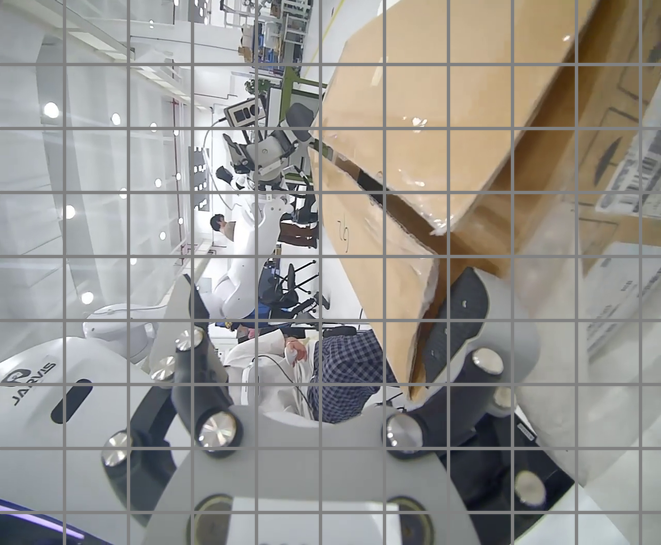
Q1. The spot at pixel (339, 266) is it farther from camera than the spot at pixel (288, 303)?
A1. no

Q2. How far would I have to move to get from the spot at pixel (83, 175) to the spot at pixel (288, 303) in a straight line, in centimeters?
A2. ~407 cm

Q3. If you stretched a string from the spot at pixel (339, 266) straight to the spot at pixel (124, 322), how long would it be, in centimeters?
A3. ~231 cm

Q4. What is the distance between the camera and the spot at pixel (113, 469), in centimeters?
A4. ~6 cm

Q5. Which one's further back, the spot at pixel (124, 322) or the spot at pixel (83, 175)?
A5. the spot at pixel (83, 175)

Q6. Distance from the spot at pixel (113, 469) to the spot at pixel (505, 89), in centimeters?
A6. ~16 cm

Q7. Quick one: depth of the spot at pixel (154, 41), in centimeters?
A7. ~439 cm

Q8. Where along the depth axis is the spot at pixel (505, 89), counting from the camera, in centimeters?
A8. ~8 cm

